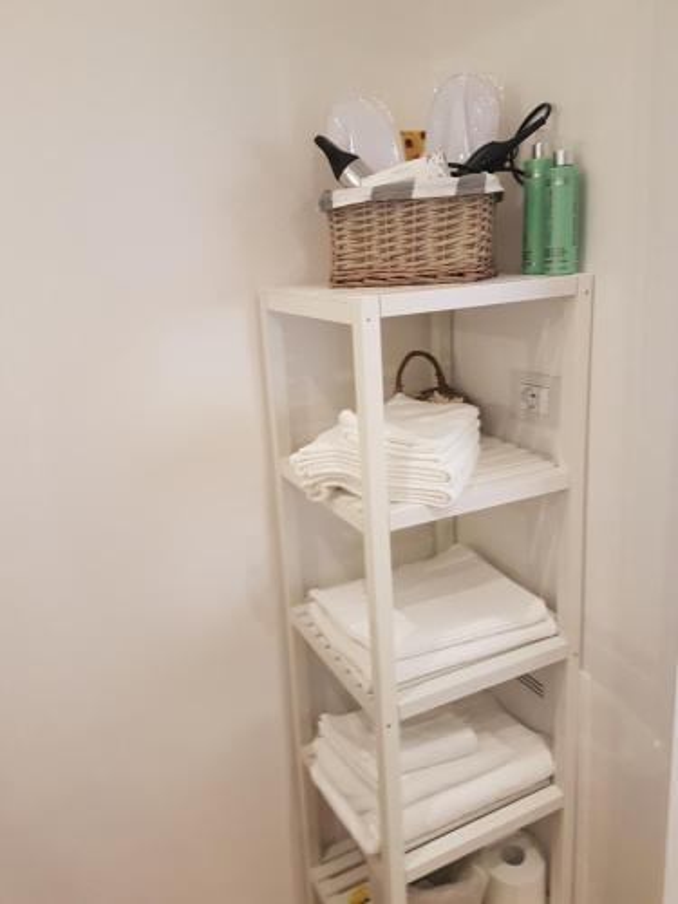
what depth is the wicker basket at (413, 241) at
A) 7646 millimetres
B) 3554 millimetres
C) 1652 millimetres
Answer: C)
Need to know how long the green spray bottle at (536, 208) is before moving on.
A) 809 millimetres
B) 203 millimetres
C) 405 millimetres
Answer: B)
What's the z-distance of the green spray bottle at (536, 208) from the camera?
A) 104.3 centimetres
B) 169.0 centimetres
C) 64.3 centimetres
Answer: B)
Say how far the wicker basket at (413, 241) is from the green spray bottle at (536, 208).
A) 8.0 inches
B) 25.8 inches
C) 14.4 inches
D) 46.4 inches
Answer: A)
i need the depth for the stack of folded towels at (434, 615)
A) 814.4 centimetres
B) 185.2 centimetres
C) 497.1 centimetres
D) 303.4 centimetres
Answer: B)
